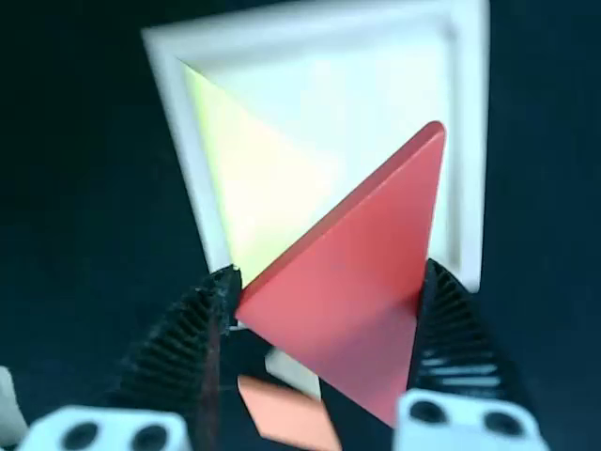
Q: closer one? the point at (161,243) / the point at (181,307)
Return JSON.
A: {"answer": "point at (181,307)"}
Q: Depth to the point at (204,161), please. Measure in cm. Return JSON.
A: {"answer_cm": 17.1}
Q: Depth estimate for the point at (86,52), please. Measure in cm. Return JSON.
A: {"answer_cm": 15.2}
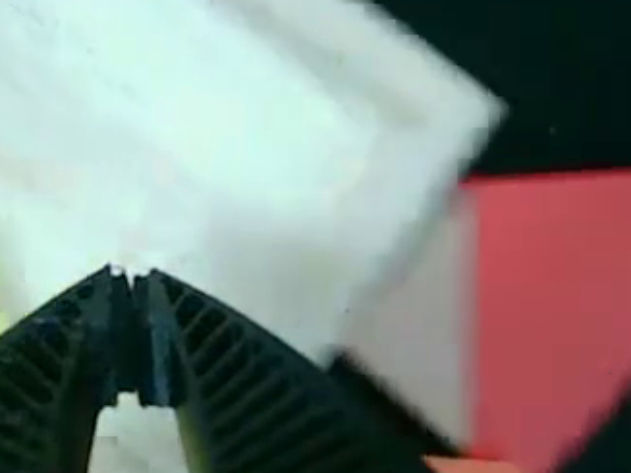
Q: closer one? the point at (371,317) / the point at (0,22)
Return JSON.
A: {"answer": "point at (0,22)"}
Q: Depth to the point at (255,398), please. Measure in cm. Return JSON.
A: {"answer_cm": 10.3}
Q: Depth estimate for the point at (496,51), please. Measure in cm. Return JSON.
A: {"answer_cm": 16.2}
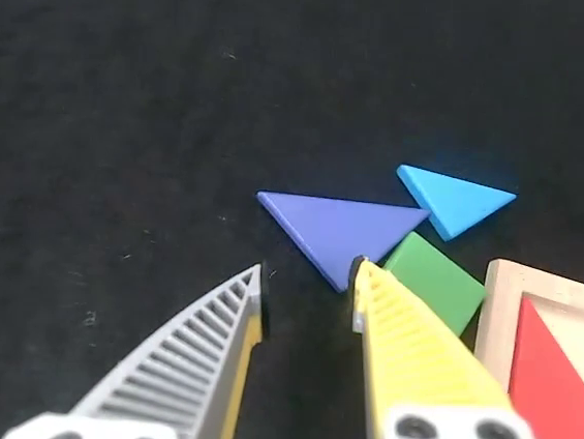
Q: closer one? the point at (424,379) / the point at (202,294)
Return JSON.
A: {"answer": "point at (424,379)"}
Q: Depth to the point at (207,30), please. Measure in cm. Return JSON.
A: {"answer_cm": 19.9}
Q: Depth estimate for the point at (196,227), please. Measure in cm. Return JSON.
A: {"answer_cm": 17.7}
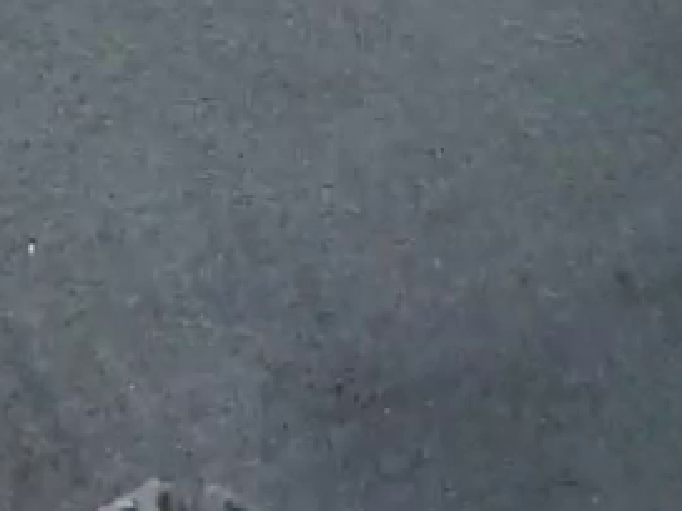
Q: closer one? the point at (309,494) / the point at (653,78)
Return JSON.
A: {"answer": "point at (309,494)"}
Q: Depth to the point at (482,229), please. Measure in cm. Return JSON.
A: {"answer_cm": 19.3}
Q: Depth estimate for the point at (587,251), please. Measure in cm. Return JSON.
A: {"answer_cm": 19.1}
